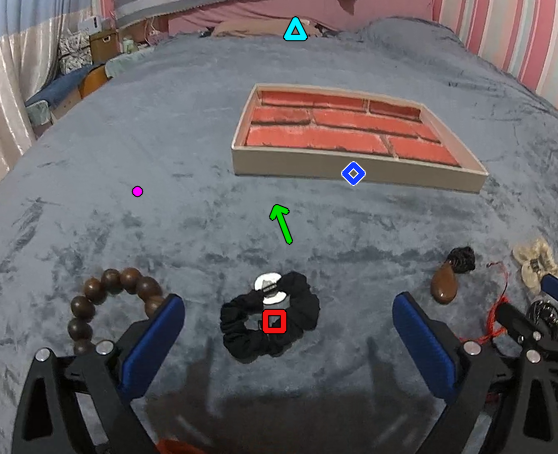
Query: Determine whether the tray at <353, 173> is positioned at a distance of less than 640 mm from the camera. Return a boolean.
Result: true
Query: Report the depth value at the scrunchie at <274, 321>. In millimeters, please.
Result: about 170 mm
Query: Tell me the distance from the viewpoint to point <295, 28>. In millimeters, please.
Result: about 1251 mm
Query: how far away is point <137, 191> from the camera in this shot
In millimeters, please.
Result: about 257 mm
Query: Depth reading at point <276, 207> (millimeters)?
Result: about 243 mm
